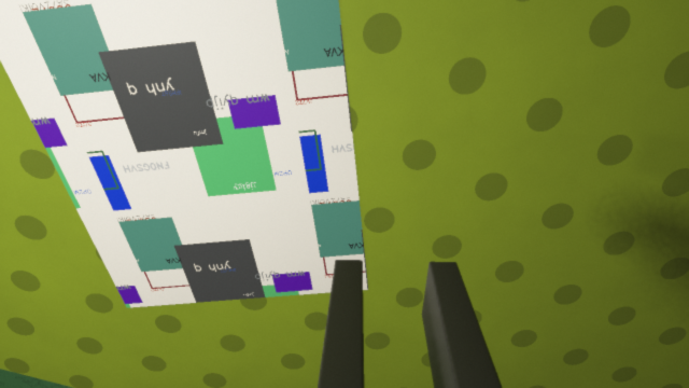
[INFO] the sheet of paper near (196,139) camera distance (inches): 11.2
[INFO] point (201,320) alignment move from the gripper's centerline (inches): left 5.6, down 8.6
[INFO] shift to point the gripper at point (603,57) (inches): right 5.5, up 0.3
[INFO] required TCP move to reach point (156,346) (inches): left 7.5, down 9.9, forward 7.0
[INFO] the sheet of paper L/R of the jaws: left
